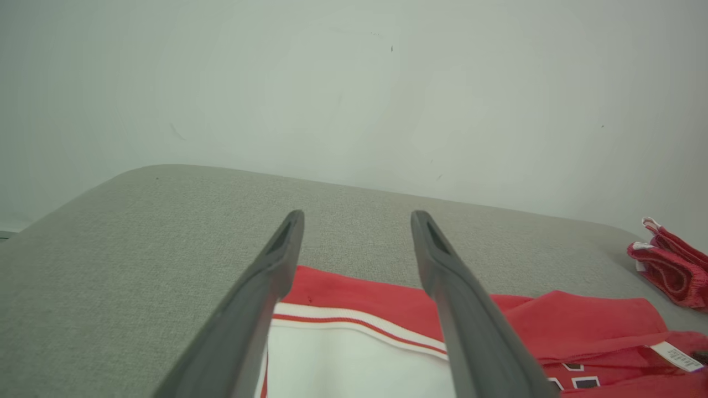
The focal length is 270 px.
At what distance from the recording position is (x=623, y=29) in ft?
1.709

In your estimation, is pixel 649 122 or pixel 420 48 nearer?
pixel 420 48

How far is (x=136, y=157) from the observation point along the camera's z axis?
554 mm

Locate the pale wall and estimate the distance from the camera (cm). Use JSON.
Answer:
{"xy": [354, 82], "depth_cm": 52.9}

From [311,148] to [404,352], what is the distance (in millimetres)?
456

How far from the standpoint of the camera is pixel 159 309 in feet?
0.670

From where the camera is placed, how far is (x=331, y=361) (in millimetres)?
181

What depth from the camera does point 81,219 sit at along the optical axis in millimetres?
290

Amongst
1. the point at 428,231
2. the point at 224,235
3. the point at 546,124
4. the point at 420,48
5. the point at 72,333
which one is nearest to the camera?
the point at 428,231

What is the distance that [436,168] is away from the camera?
2.061ft

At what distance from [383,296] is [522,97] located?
565 mm

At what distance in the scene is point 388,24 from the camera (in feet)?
1.605

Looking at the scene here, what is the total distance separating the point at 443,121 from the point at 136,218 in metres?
0.551

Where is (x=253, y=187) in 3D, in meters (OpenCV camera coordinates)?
(-0.148, -0.004, 0.405)

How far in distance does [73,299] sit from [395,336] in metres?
0.250

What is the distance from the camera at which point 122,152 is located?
0.547m

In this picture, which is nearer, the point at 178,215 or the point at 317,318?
the point at 317,318

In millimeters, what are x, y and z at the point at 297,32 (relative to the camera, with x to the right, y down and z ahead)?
(-98, -284, 483)
